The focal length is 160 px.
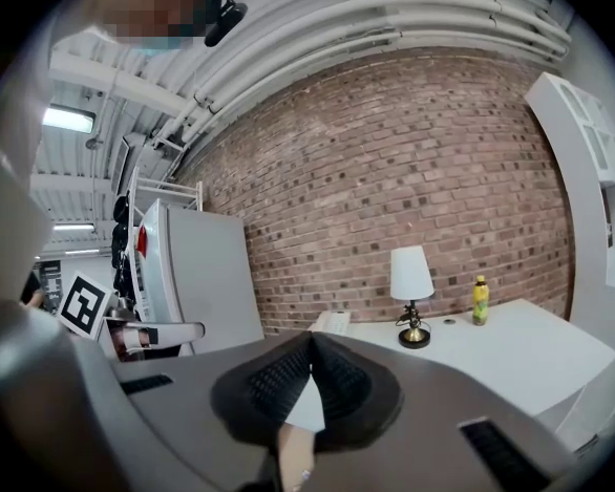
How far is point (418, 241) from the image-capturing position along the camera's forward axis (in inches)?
26.06

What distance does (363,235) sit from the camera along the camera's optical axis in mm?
774

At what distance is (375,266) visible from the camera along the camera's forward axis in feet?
2.464

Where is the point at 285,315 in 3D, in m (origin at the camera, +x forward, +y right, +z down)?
(0.984, -0.145, 0.457)

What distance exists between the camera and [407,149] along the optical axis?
26.26 inches

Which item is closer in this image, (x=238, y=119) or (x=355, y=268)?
(x=355, y=268)

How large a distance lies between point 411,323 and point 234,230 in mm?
1053

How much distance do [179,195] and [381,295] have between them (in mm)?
1681

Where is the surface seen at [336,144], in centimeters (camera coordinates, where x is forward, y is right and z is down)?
(82.6, 16.2, -59.2)

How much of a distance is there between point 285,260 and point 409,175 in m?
0.836

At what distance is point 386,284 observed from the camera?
0.725m

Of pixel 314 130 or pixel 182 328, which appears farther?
pixel 314 130

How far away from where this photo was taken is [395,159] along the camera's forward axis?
69.7 cm

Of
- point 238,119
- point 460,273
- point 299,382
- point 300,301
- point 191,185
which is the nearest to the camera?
point 299,382

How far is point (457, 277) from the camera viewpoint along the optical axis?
22.66 inches

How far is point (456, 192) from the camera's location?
0.574 m

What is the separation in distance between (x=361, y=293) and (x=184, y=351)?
90.1cm

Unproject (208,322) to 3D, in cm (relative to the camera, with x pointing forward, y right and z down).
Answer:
(66.8, -49.9, 37.5)

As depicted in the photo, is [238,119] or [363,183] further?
[238,119]

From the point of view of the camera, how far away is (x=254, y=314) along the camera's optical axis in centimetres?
96.2

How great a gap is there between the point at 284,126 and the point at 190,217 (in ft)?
2.830

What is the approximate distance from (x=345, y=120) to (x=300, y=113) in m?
0.342

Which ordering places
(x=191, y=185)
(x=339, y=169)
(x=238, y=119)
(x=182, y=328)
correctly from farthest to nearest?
(x=191, y=185) > (x=238, y=119) > (x=339, y=169) > (x=182, y=328)
